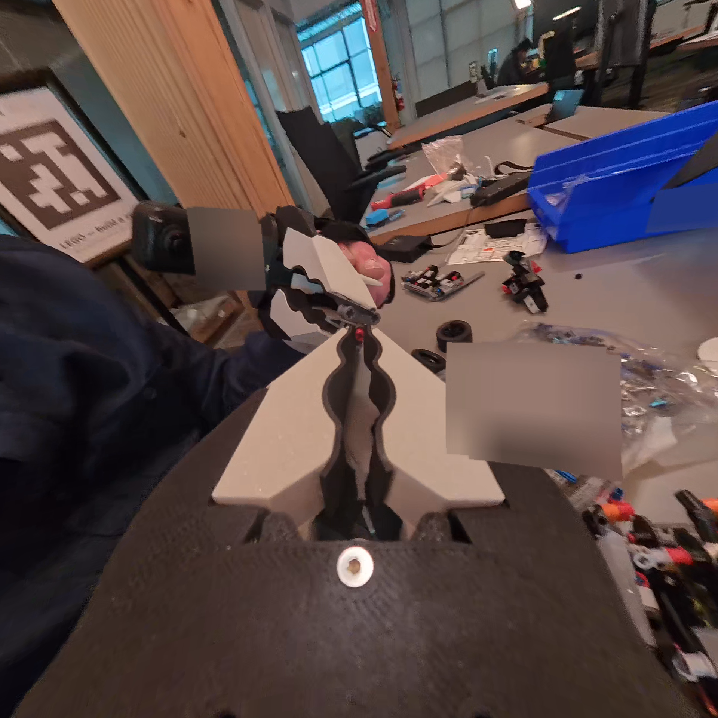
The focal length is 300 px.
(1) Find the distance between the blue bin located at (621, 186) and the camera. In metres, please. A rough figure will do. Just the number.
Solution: 0.38
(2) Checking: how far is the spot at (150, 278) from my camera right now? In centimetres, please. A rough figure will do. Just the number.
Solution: 258
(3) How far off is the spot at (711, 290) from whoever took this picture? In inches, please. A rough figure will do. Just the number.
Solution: 13
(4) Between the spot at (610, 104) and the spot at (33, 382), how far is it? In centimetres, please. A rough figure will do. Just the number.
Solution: 568
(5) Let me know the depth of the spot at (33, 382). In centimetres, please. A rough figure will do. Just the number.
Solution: 27
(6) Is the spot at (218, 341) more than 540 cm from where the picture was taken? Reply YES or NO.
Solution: NO
